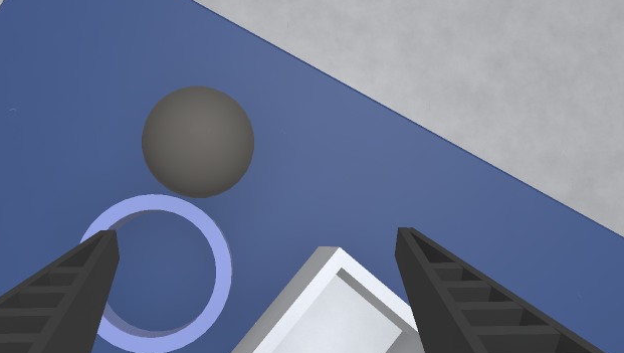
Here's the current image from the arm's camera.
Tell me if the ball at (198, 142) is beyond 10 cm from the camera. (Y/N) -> Y
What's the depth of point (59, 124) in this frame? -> 35.4 cm
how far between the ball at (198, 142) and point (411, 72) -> 112.4 cm
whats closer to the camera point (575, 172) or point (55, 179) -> point (55, 179)
